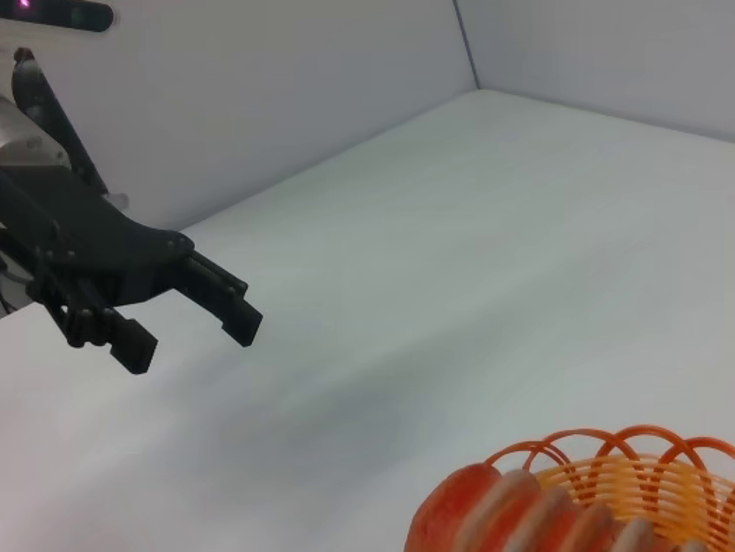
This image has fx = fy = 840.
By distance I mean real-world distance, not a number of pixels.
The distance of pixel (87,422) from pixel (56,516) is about ninety-six millimetres.
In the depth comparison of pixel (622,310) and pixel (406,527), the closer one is pixel (406,527).
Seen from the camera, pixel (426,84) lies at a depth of nine hundred thirty-three millimetres.
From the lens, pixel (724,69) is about six hundred two millimetres away.
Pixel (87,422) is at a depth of five hundred ninety-seven millimetres.
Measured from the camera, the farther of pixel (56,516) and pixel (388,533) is pixel (56,516).
